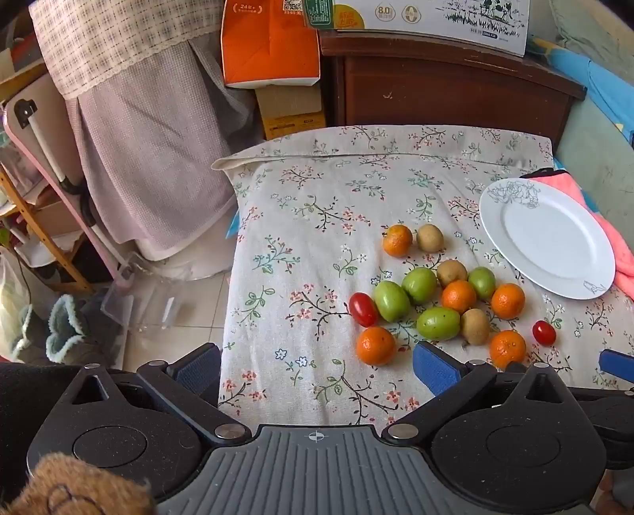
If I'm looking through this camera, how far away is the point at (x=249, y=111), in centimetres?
50.7
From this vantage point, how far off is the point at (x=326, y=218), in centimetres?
32.3
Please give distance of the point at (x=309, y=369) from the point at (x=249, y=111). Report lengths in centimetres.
50.2
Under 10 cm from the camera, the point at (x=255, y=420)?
No
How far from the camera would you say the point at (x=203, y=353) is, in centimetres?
10.9
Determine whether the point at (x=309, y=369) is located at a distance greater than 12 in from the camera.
No
